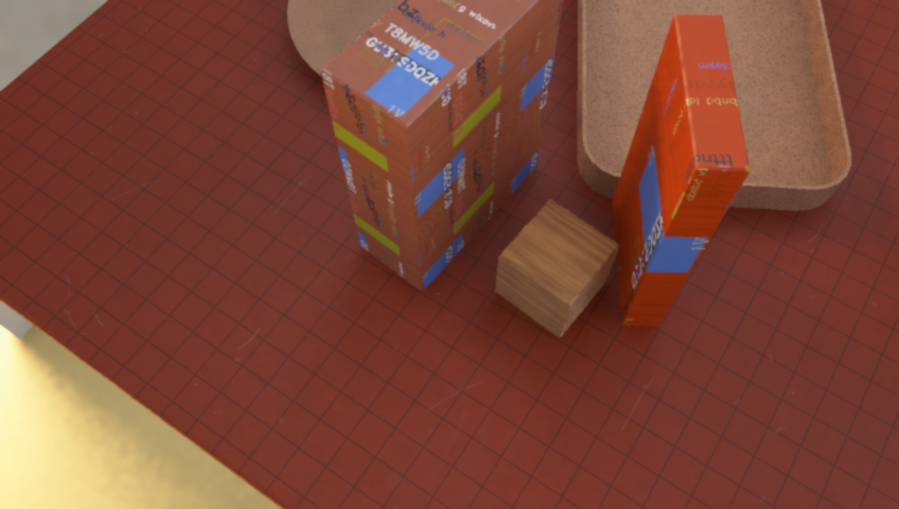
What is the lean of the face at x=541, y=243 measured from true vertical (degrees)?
~90 degrees
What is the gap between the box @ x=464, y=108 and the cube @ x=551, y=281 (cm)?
~2.7 cm
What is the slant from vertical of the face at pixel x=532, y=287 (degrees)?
~0 degrees
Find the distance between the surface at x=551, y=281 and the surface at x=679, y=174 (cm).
~8.3 cm
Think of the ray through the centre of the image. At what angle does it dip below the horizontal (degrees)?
~62 degrees
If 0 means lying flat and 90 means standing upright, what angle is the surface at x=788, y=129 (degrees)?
~0 degrees
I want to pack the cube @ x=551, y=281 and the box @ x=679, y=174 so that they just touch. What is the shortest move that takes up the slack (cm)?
~0.6 cm
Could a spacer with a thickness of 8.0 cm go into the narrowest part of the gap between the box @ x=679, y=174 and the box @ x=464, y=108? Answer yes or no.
no
